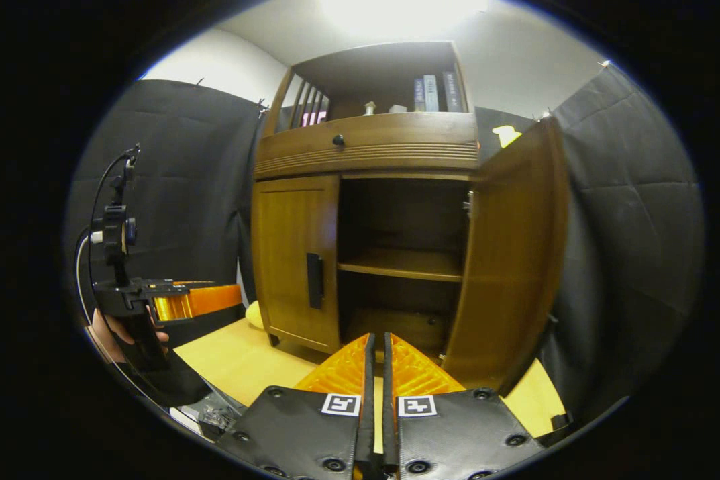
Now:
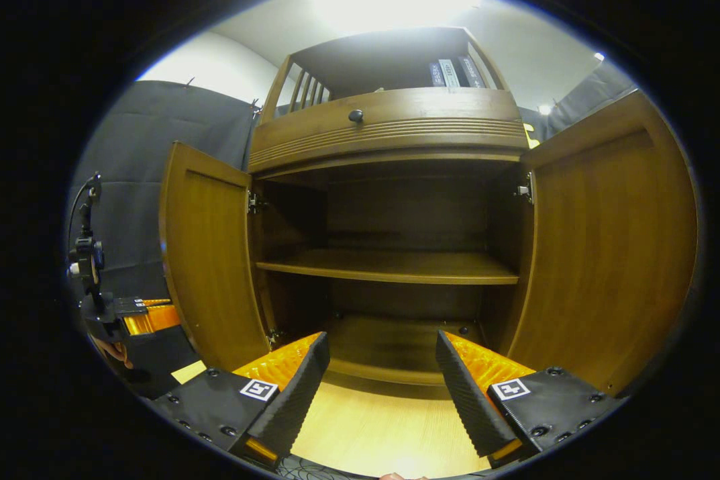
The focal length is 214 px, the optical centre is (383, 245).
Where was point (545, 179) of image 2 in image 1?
[483, 198]
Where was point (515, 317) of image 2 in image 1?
[457, 308]
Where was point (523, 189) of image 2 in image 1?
[466, 205]
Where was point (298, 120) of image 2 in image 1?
[294, 137]
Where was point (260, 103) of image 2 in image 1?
[266, 103]
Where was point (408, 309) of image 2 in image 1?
[386, 298]
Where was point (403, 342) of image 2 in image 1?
[377, 325]
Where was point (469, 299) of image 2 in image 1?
[439, 293]
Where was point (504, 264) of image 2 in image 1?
[458, 263]
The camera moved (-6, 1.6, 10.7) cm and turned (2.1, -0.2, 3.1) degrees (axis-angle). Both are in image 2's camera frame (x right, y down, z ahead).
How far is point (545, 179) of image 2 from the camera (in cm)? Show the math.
Match in image 1: (483, 198)
Lens distortion: too large to triangulate
Estimated depth ≈ 21.0 cm
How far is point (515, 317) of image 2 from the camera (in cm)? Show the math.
Match in image 1: (457, 308)
Lens distortion: too large to triangulate
Estimated depth ≈ 29.9 cm
